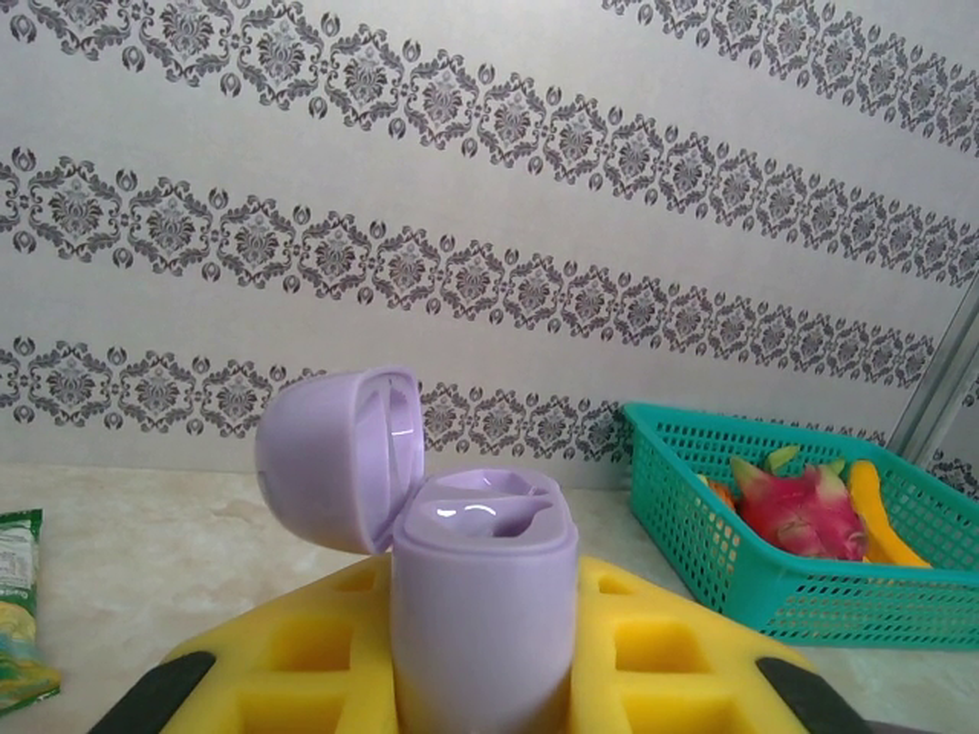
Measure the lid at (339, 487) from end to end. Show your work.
Physical size ≈ 2.1 cm
Opposite edges: (339, 375), (339, 549)
Size in the image = 549 - 375 = 174 px
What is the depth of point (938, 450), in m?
0.759
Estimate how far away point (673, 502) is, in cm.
53.6
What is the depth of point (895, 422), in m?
0.782
